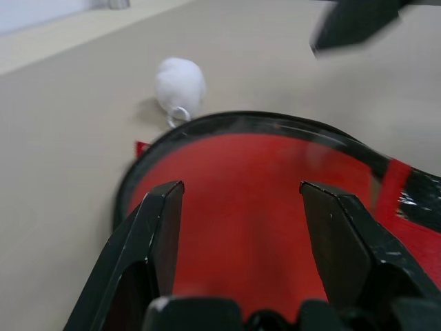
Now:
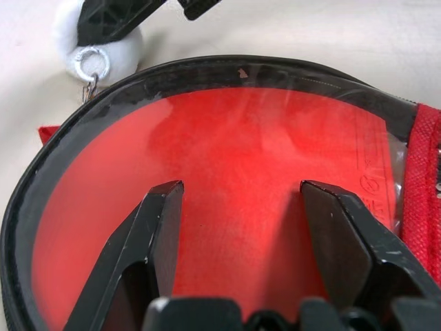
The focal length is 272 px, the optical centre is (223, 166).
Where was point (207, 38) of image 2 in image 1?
[253, 100]
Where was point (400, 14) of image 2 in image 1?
[402, 102]
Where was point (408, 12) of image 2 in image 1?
[409, 101]
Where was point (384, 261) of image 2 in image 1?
on the gripper
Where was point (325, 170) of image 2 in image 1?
hidden
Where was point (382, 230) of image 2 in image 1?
on the gripper
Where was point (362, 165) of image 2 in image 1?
hidden
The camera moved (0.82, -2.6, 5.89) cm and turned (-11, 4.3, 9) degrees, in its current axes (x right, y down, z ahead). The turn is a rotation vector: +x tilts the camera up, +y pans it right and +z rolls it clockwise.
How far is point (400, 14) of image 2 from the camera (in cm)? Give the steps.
In image 1: (402, 102)
Lens distortion: small
With the camera's turn undone = (402, 102) rotated by (11, -4.3, -9) degrees = (370, 21)
Shift in x = 370 - 400 = -30 px
Pixels from centre = 370 - 223 = 147 px
Depth = (focal length · move right - pixels from centre · move ahead) / shift = (272 · 0.82 - 147 · 5.89) / (-30) = (223.04 - 865.83) / (-30) = -642.79 / (-30) = 21.4 cm
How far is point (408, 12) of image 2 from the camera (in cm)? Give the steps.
In image 1: (409, 101)
Lens distortion: small
With the camera's turn undone = (409, 101) rotated by (11, -4.3, -9) degrees = (377, 19)
Shift in x = 377 - 408 = -31 px
Pixels from centre = 377 - 223 = 154 px
Depth = (focal length · move right - pixels from centre · move ahead) / shift = (272 · 0.82 - 154 · 5.89) / (-31) = (223.04 - 907.06) / (-31) = -684.02 / (-31) = 22.1 cm
